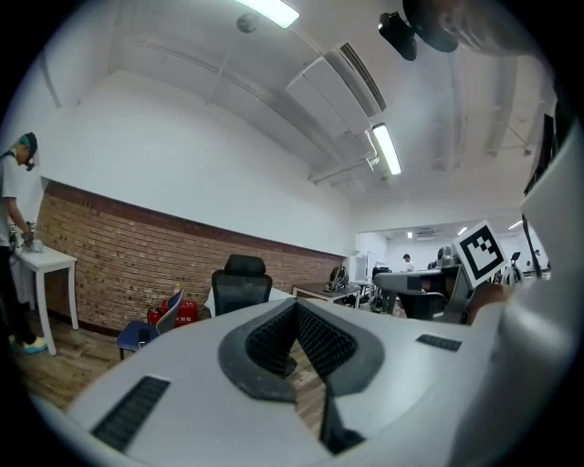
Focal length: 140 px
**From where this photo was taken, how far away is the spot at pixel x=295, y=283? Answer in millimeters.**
2298

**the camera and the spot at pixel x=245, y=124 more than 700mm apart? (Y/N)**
Y

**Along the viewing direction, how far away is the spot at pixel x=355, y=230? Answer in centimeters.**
347.9

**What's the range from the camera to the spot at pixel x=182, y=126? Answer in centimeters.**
109.4

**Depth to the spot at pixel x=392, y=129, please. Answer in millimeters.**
1530

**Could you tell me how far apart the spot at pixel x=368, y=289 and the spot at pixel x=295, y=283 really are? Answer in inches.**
98.9

